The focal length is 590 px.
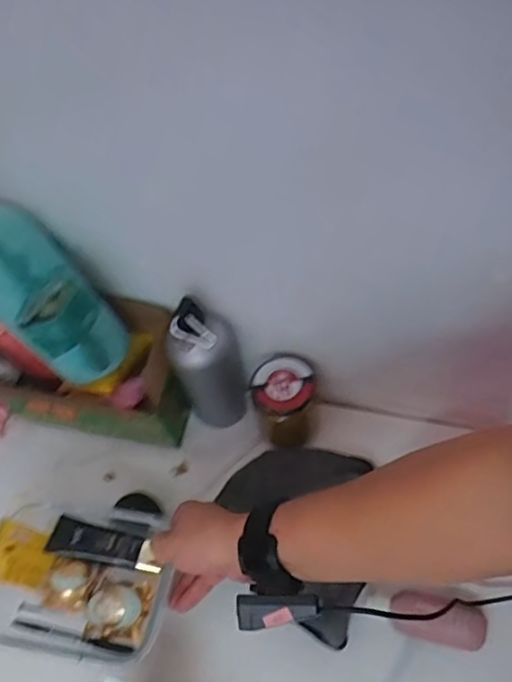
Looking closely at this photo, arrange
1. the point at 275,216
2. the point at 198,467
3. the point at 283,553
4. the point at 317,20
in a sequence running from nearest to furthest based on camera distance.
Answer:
the point at 283,553
the point at 317,20
the point at 198,467
the point at 275,216

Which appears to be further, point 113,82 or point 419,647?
point 113,82

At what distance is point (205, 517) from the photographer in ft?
1.680

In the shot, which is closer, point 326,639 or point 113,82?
point 326,639

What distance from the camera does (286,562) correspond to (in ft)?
1.519

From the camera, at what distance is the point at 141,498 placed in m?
0.683

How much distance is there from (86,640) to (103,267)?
28.49 inches

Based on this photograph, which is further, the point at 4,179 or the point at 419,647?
the point at 4,179

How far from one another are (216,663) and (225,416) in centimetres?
28.6

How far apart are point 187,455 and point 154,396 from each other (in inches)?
5.92

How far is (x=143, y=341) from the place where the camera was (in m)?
0.714

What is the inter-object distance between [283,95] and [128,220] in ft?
1.436

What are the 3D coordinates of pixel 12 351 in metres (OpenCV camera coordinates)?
(-0.269, 0.014, 0.661)

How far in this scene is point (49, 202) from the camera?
3.445 ft

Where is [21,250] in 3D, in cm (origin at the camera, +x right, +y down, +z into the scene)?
(-21.6, -8.1, 56.1)

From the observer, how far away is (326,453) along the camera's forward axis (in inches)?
27.19

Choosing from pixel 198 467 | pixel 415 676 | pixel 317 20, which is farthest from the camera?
pixel 198 467

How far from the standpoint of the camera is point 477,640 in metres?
0.569

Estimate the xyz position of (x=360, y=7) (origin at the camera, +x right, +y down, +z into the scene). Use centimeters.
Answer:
(8.3, -25.9, 48.2)

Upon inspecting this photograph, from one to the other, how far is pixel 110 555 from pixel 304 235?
546 mm

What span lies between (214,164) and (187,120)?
2.79 inches

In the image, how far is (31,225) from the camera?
0.591 m

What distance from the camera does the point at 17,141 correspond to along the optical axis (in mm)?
972
